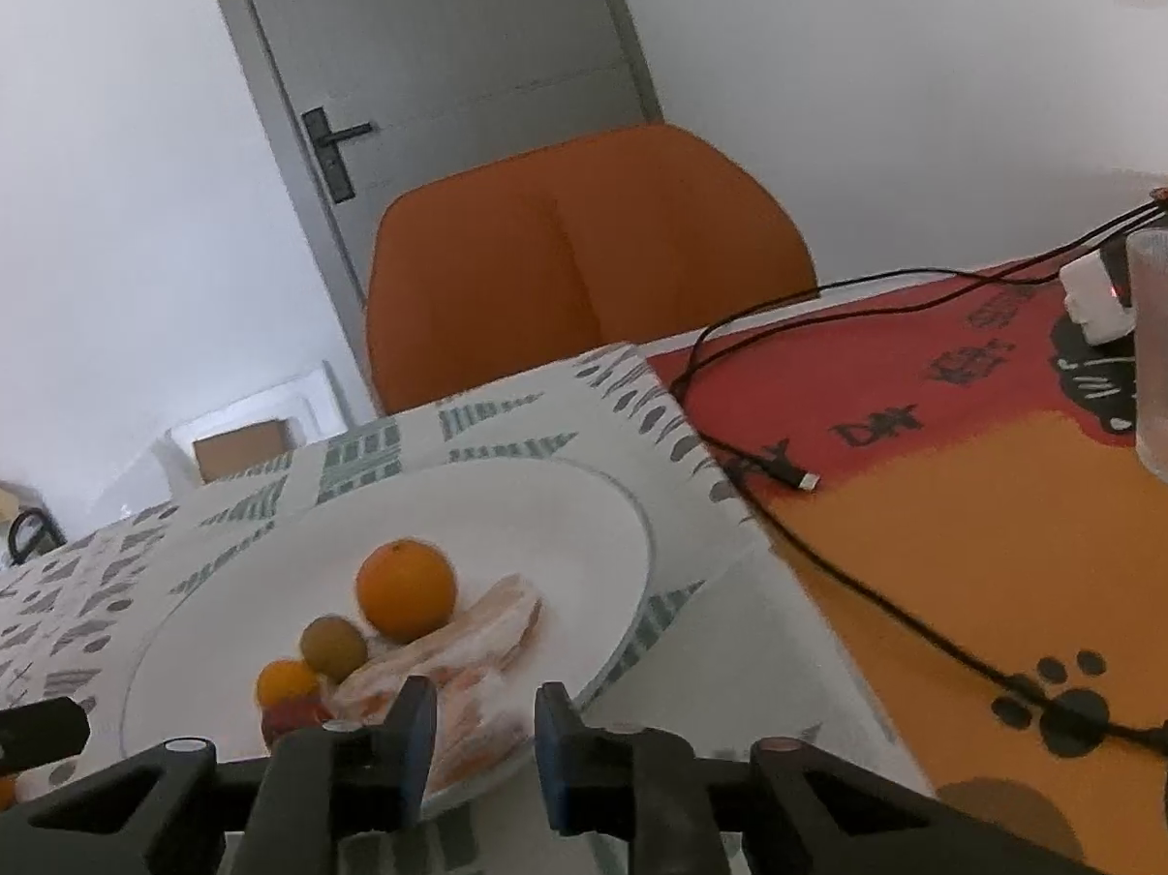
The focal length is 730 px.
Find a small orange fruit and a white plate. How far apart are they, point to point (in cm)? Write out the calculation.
Small orange fruit: pixel (404, 588), depth ≈ 27.2 cm
White plate: pixel (555, 523), depth ≈ 28.5 cm
Difference in the image plane ≈ 6.3 cm
Depth difference = 28.5 − 27.2 = 1.3 cm
Straight-line distance = √(difference in the image plane² + depth difference²) = √(6.3² + 1.3²) = 6.4 cm
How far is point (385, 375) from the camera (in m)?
0.70
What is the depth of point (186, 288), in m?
1.60
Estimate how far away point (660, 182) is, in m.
0.72
